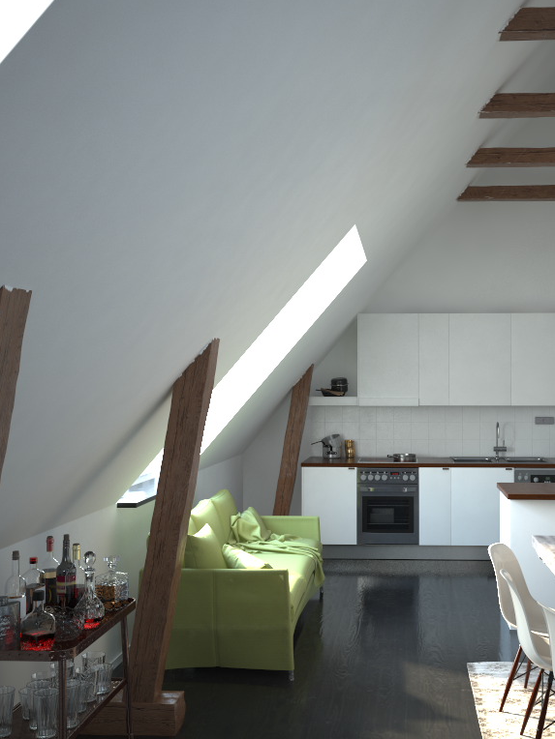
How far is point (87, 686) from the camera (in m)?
3.32
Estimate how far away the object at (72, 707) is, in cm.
311.3
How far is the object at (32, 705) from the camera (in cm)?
310.4
